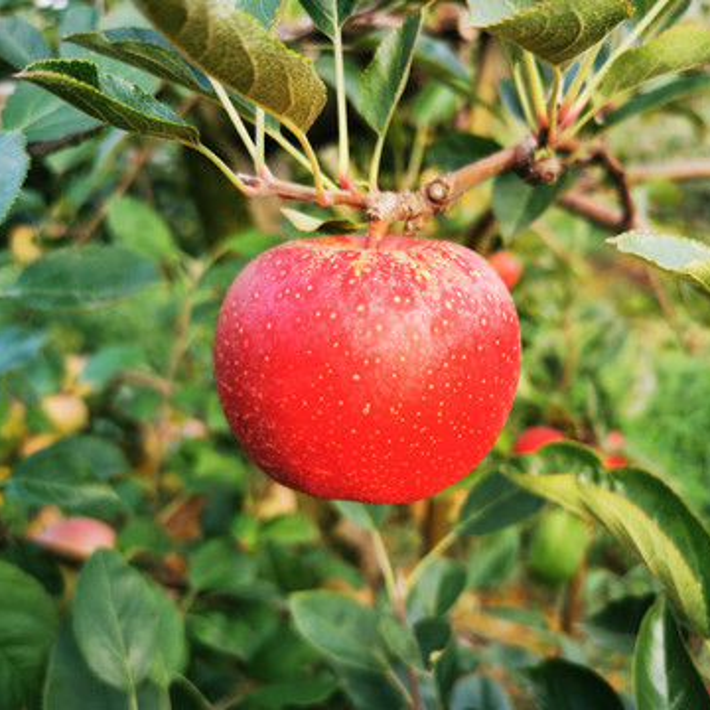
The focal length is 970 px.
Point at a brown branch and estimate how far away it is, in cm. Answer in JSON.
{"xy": [401, 200], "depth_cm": 25.0}
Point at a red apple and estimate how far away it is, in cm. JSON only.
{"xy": [365, 365], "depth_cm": 23.6}
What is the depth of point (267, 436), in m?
0.25
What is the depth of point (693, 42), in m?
0.26
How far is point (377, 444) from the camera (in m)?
0.25
